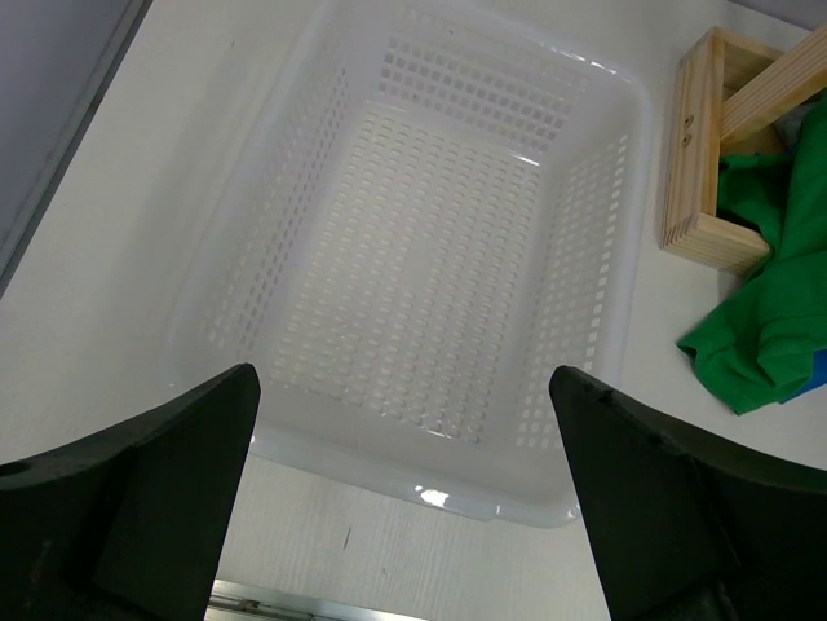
<question>Which one is less far from the gripper tips: the white perforated plastic basket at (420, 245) or the green cloth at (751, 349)?
a) the white perforated plastic basket
b) the green cloth</question>
<answer>a</answer>
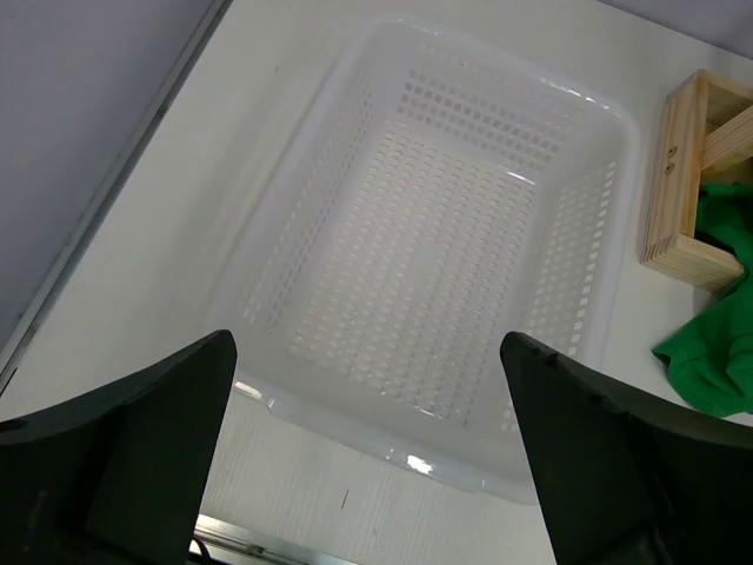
<question>Which one is less far from the gripper tips: the white basket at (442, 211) or the green cloth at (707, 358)?
a) the white basket
b) the green cloth</question>
<answer>a</answer>
